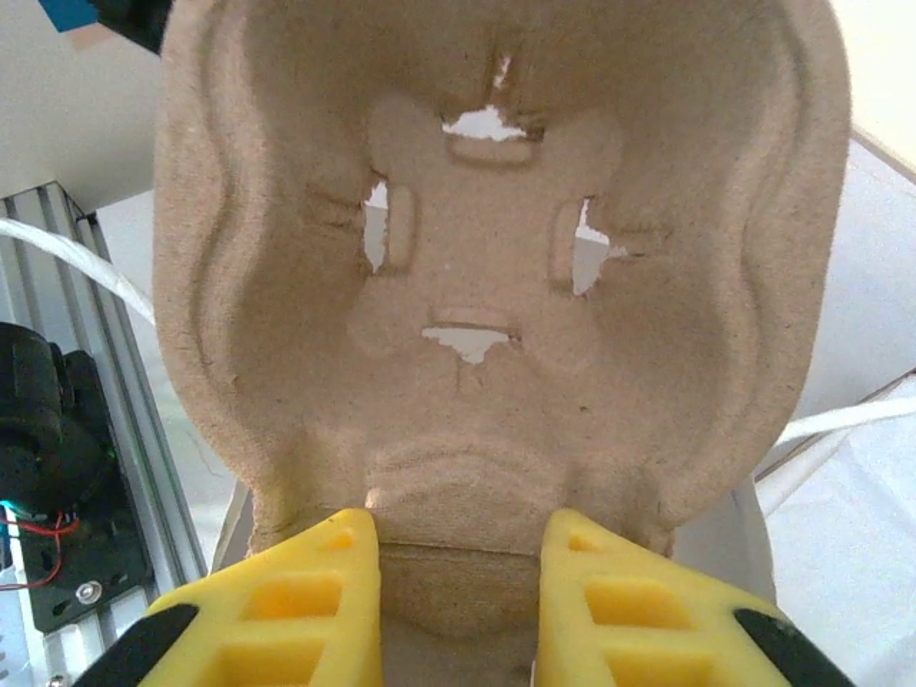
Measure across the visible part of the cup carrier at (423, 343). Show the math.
Physical size ≈ 9.8 cm
Edges: (161, 343), (812, 343)
Size in pixels = 812 - 161 = 651 px
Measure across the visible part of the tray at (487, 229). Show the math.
Physical size ≈ 9.8 cm
Edges: (161, 343), (812, 343)
Size in pixels = 812 - 161 = 651 px
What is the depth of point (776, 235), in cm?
8.3
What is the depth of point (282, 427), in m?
0.09
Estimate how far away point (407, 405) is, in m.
0.10
